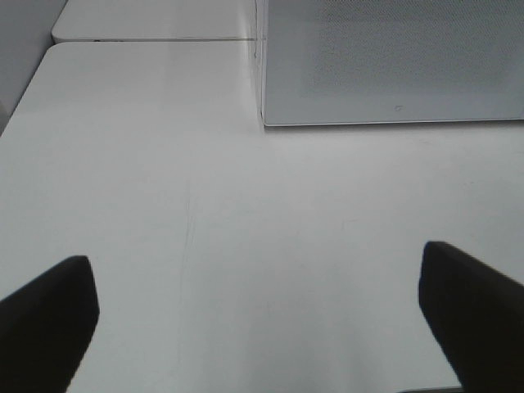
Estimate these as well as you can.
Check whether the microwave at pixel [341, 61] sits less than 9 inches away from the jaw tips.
no
